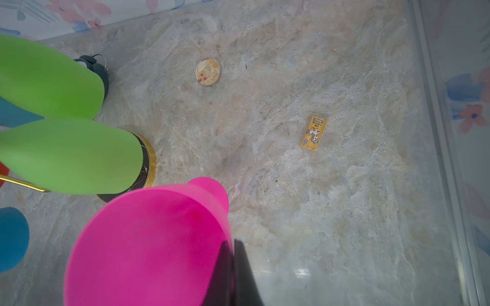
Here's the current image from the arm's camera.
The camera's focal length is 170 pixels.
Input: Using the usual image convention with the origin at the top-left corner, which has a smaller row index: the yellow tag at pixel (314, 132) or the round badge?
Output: The round badge
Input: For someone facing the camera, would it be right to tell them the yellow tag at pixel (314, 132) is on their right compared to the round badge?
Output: No
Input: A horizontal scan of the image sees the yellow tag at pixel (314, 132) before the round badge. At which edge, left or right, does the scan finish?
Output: Left
